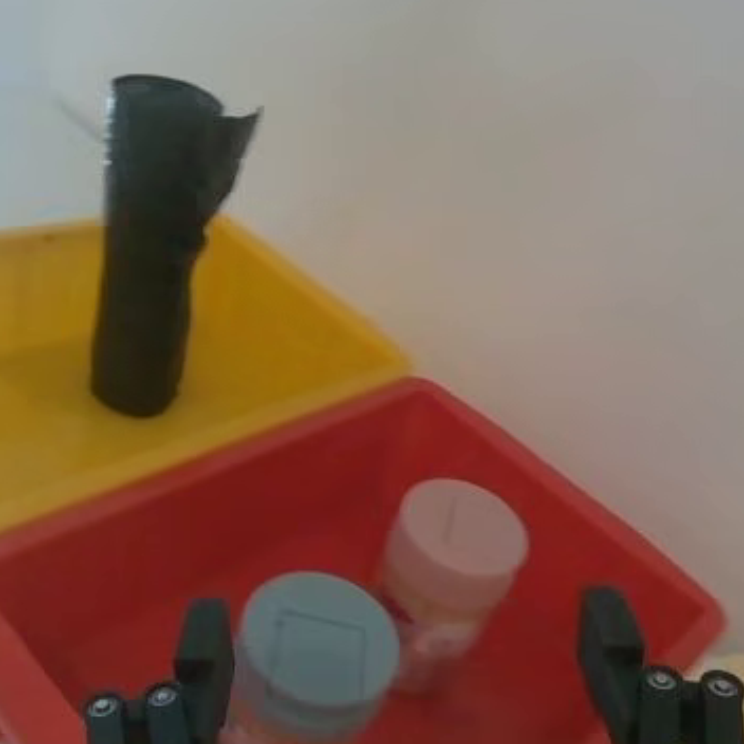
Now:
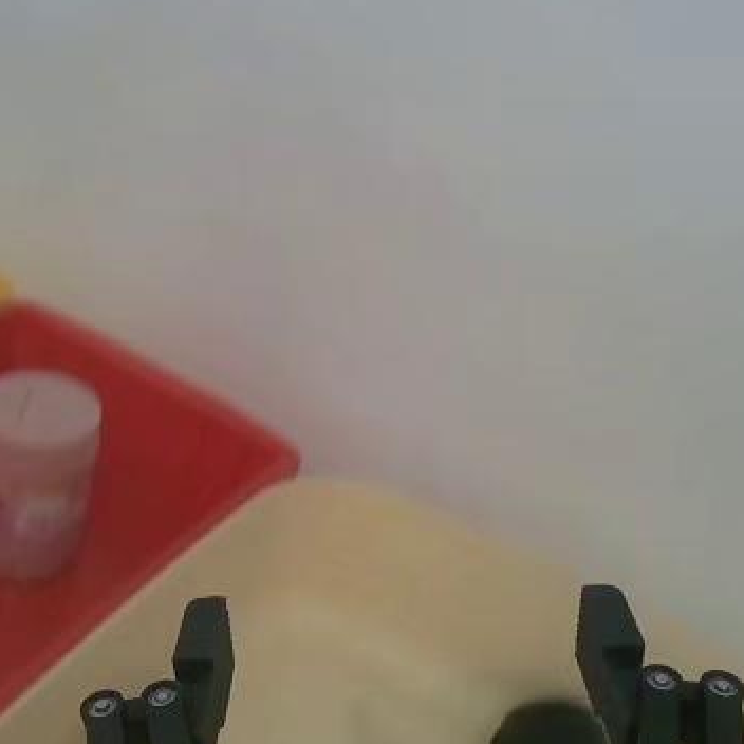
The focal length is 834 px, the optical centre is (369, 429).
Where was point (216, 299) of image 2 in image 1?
[569, 466]
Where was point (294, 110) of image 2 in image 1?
[710, 299]
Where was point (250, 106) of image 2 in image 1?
[657, 286]
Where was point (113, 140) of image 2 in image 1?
[490, 291]
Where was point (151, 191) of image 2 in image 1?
[520, 347]
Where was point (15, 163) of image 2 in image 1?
[381, 294]
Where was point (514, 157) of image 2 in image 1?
out of view
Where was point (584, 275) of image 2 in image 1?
out of view
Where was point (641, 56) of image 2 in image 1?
out of view
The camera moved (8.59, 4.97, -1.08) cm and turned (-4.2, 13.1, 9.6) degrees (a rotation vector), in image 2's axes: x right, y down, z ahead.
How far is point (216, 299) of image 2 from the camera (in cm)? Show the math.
Match in image 1: (569, 466)
Lens distortion: small
With the camera's turn undone = (569, 466) rotated by (4.2, -13.1, -9.6) degrees = (374, 387)
Disparity in x = 374 - 216 = 158 px
Pixels from centre = 374 - 369 = 5 px
Depth = (focal length · move right - pixels from centre · move ahead) / disparity = (834 · 8.59 - 5 · (-1.08)) / 158 = (7164.06 - (-5.4)) / 158 = 7169.46 / 158 = 45.4 cm
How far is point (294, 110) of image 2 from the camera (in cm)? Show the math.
Match in image 1: (710, 299)
Lens distortion: small
With the camera's turn undone = (710, 299) rotated by (4.2, -13.1, -9.6) degrees = (478, 208)
Disparity in x = 478 - 294 = 184 px
Pixels from centre = 478 - 369 = 109 px
Depth = (focal length · move right - pixels from centre · move ahead) / disparity = (834 · 8.59 - 109 · (-1.08)) / 184 = (7164.06 - (-117.72)) / 184 = 7281.78 / 184 = 39.6 cm
